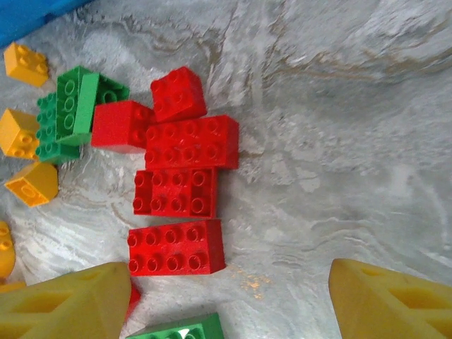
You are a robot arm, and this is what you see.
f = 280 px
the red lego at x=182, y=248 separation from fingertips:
85 mm.
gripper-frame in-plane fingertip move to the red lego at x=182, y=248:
Left: 29 mm; down: 46 mm.
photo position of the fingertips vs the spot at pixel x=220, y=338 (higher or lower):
Higher.
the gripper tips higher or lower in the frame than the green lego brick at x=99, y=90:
Lower.
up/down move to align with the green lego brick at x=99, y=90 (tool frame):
Up: 36 mm.
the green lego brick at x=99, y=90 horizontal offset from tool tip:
Left: 103 mm.
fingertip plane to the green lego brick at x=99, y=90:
158 mm.
